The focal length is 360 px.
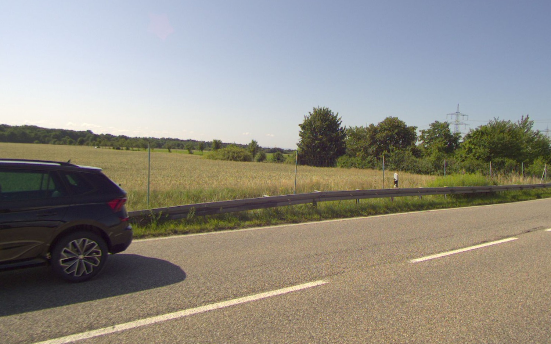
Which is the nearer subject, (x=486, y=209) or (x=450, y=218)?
(x=450, y=218)

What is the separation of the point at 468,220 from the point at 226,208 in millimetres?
7163

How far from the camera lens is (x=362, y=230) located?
29.0 feet

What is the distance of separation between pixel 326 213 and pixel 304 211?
687mm

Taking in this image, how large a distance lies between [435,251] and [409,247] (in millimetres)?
467

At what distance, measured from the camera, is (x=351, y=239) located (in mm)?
7743

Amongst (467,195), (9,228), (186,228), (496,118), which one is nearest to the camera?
(9,228)

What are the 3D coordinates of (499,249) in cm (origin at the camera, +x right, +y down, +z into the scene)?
(435, 145, 699)

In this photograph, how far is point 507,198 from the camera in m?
18.4

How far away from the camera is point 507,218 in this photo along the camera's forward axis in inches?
444

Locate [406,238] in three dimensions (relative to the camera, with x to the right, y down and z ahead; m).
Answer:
(2.95, 1.43, 8.08)

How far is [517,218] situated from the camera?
1108 cm

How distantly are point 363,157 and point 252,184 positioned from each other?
3613cm

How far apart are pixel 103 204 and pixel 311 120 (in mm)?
54539

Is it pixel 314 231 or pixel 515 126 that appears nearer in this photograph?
pixel 314 231

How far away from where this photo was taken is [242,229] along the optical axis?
8.73 m

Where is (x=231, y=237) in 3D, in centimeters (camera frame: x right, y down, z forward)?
(-91, 134, 766)

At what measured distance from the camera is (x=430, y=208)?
1345 centimetres

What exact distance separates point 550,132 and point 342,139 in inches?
1198

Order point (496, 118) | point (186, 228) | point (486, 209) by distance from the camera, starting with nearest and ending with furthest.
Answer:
point (186, 228) → point (486, 209) → point (496, 118)

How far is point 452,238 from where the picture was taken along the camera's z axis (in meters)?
7.99

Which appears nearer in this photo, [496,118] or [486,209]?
[486,209]

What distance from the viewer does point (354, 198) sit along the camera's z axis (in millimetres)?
12889
